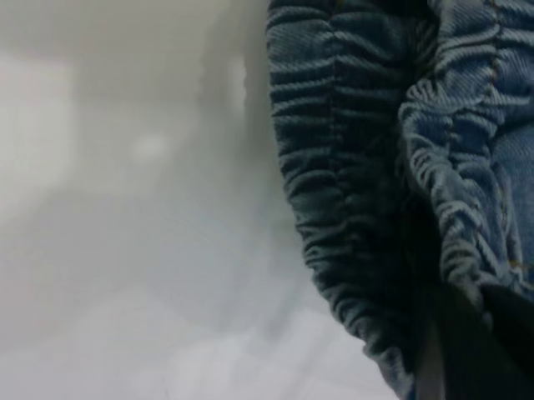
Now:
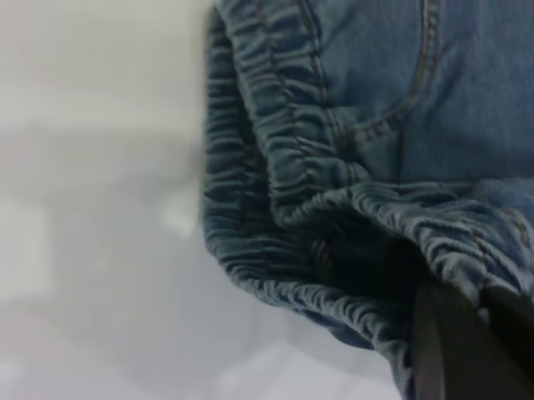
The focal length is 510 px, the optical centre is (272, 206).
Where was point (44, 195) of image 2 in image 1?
out of view
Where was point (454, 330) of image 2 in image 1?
on the gripper
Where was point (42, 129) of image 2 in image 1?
out of view
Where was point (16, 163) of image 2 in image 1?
out of view
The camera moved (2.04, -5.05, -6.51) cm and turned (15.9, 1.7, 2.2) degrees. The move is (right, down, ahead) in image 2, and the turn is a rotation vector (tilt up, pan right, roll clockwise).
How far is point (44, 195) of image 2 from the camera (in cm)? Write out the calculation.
In image 1: out of view, so can't triangulate
Estimated depth ~ 21.9 cm
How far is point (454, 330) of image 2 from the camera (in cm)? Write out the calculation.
In image 1: it moves with the camera, so can't triangulate
Estimated depth ~ 10.2 cm
